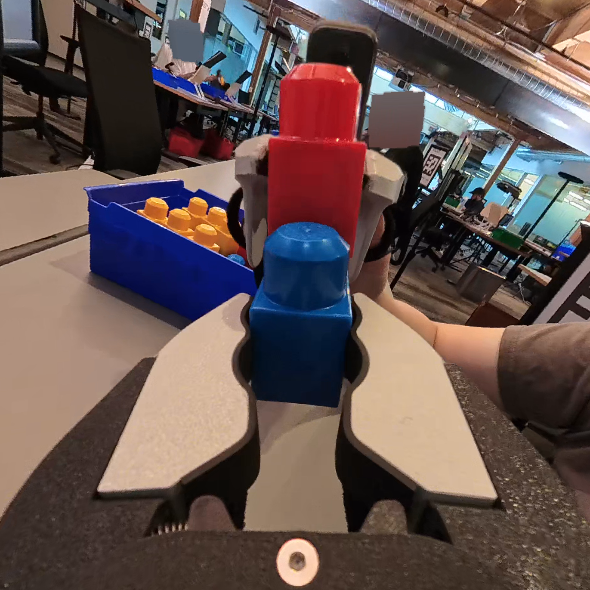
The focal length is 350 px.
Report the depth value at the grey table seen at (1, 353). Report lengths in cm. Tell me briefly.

The grey table seen at (1, 353) lies at roughly 28.8 cm from the camera.

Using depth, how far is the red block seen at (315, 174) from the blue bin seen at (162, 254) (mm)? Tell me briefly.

The red block seen at (315, 174) and the blue bin seen at (162, 254) are 322 mm apart.

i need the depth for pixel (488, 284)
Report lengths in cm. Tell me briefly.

Seen from the camera, pixel (488, 284) lies at a depth of 421.8 cm.

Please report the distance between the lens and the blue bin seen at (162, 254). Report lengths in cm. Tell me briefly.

The estimated depth of the blue bin seen at (162, 254) from the camera is 39.9 cm.

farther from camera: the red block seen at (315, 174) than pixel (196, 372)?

yes

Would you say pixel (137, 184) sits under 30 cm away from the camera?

no

